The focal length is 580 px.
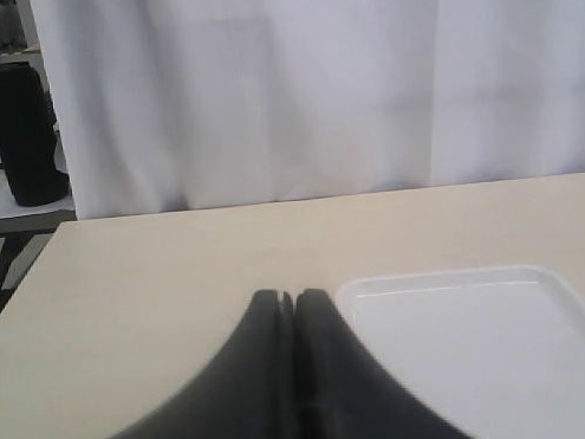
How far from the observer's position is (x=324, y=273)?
0.579 meters

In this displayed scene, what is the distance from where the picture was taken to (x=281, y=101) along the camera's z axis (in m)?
0.678

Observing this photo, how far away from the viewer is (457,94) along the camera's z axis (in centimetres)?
68.3

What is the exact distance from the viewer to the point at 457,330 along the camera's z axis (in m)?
0.478

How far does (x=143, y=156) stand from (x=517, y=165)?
18.41 inches

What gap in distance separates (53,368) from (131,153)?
0.299 meters

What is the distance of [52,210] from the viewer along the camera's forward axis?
0.805 metres

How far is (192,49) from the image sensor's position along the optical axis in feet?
2.105

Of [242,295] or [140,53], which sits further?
[140,53]

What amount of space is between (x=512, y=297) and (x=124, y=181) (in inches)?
18.45

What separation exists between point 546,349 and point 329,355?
1.356ft

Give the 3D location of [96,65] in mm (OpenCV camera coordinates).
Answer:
(-219, -171, 649)

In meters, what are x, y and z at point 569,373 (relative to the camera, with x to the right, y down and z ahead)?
(0.199, 0.110, 0.423)

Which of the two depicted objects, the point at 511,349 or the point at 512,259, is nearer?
the point at 511,349

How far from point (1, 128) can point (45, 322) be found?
0.347 meters

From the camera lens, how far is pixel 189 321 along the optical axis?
0.528 m

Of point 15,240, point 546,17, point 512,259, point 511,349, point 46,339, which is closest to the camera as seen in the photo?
point 511,349

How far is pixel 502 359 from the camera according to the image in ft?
1.454

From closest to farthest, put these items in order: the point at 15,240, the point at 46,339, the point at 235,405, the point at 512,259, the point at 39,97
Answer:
the point at 235,405 < the point at 46,339 < the point at 512,259 < the point at 39,97 < the point at 15,240

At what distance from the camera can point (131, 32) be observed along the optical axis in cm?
63.1

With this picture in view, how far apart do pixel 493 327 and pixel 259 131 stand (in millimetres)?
356

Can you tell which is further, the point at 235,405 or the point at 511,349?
the point at 511,349

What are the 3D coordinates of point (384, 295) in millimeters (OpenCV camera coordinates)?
(84, 69, 533)
